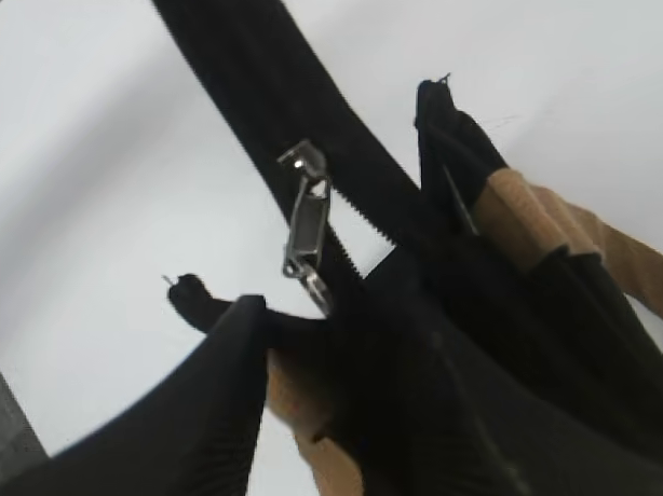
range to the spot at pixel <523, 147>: 332 mm.
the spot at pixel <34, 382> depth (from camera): 398 mm.
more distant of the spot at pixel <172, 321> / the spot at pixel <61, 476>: The spot at pixel <172, 321>.
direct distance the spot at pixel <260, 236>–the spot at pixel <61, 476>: 311 mm.
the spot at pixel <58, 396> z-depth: 390 mm.
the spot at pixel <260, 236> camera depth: 370 mm.
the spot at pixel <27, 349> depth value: 406 mm.
